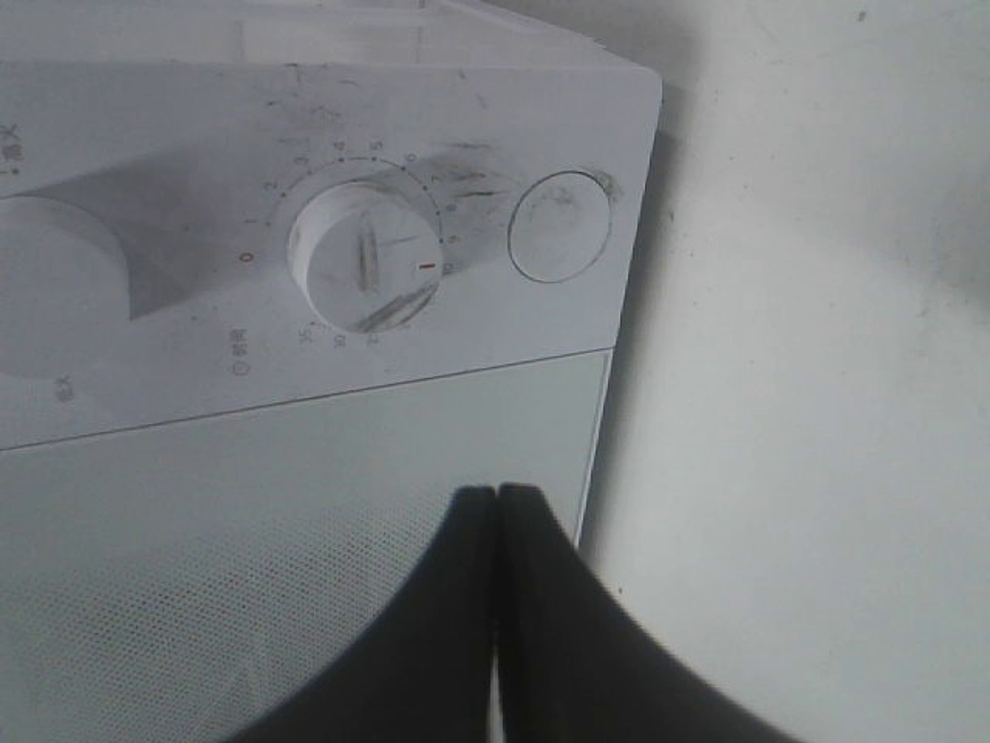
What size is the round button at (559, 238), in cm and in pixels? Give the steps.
Actual span: about 3.5 cm
Edges: (559, 172), (559, 282)
Apparent span = 282 - 172 = 110 px
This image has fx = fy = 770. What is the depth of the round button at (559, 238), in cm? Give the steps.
Depth = focal length * actual span / apparent span = 770 * 3.5 / 110 = 24.5 cm
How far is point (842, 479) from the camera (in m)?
0.21
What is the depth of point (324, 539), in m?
0.25
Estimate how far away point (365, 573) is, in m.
0.27
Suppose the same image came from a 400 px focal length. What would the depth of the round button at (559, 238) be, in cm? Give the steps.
Depth = focal length * actual span / apparent span = 400 * 3.5 / 110 = 12.7 cm
